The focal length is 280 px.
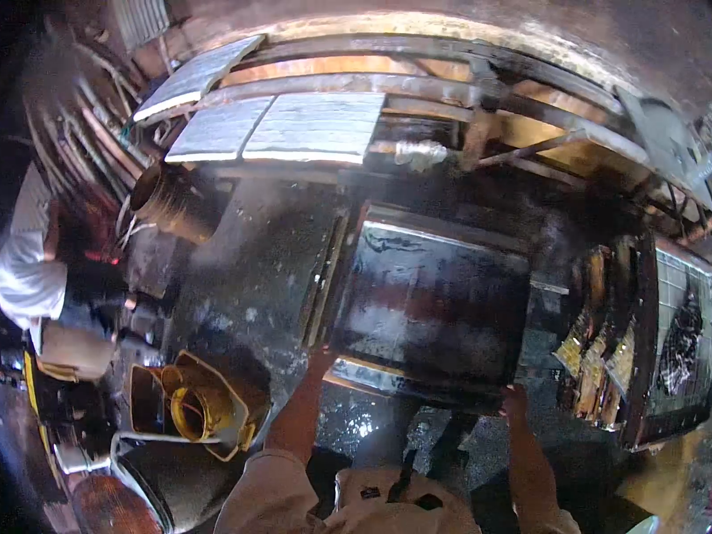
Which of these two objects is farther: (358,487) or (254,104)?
(254,104)

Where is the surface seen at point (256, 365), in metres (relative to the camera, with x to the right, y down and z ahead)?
(-0.552, 0.535, 1.369)

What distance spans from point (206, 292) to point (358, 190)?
1.10 m

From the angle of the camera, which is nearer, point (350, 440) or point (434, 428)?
point (434, 428)

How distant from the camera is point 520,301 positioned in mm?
678

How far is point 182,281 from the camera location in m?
1.58

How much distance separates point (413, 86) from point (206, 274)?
5.027 ft

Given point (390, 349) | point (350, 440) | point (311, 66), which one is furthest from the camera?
point (350, 440)

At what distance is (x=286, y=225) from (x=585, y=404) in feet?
5.32

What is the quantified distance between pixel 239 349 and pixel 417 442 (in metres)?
1.08

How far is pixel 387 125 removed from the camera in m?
1.29

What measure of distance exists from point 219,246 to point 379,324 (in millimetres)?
1295

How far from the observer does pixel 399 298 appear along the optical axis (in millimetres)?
734

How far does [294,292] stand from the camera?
1444 mm

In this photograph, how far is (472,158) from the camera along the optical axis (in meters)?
0.82

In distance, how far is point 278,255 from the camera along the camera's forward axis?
1504 mm

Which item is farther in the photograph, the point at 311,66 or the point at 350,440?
the point at 350,440

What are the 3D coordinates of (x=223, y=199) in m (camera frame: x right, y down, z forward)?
(-0.877, -0.436, 1.614)

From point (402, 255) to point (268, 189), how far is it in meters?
1.19

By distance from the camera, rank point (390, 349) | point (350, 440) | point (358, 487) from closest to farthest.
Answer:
point (358, 487)
point (390, 349)
point (350, 440)

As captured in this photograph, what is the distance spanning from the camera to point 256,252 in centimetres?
153.8

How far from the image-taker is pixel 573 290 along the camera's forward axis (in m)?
1.08

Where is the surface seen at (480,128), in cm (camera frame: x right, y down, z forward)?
(37.4, -43.0, 70.3)
